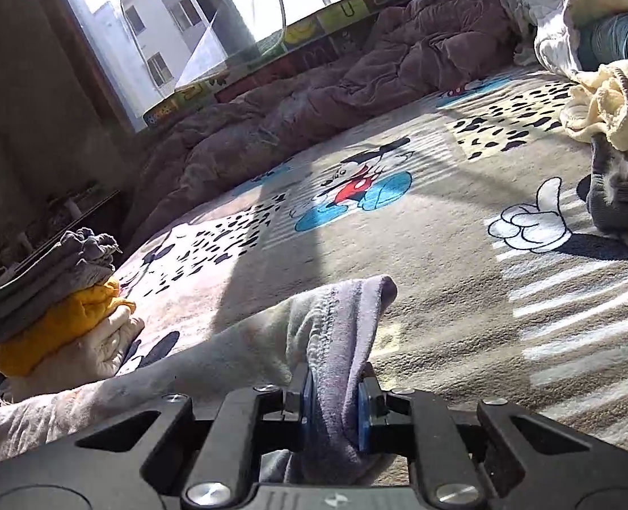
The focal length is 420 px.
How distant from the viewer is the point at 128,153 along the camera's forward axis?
5.890 feet

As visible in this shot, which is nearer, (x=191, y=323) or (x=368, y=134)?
(x=191, y=323)

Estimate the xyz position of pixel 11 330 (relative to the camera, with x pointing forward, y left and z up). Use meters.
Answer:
(0.468, 0.420, -0.098)

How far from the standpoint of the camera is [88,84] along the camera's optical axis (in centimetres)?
167.6

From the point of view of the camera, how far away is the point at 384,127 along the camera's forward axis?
1010 mm

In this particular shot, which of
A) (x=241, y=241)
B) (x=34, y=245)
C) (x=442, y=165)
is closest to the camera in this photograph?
(x=442, y=165)

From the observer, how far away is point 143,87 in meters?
1.675

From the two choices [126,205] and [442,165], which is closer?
[442,165]

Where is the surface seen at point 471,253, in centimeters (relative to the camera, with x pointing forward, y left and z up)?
(33.1, -12.9, 0.2)

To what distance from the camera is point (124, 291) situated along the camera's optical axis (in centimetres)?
88.5

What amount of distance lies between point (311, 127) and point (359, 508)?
1283mm

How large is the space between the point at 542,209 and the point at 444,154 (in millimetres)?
272

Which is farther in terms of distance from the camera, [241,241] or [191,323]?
[241,241]

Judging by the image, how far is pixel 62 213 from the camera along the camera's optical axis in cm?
168.0

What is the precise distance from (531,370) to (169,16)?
1874 millimetres

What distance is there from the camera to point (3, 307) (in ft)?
1.497

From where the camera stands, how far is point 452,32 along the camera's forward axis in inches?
42.51

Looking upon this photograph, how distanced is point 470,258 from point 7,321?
0.575 m

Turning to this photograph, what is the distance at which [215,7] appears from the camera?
1.500 m

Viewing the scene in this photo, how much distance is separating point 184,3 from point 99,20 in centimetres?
45.3

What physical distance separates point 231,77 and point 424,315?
151.4 cm

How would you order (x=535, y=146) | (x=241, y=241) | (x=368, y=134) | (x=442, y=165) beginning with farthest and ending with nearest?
1. (x=368, y=134)
2. (x=241, y=241)
3. (x=442, y=165)
4. (x=535, y=146)

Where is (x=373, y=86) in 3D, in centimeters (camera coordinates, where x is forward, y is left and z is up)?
(121.0, -17.7, 51.4)
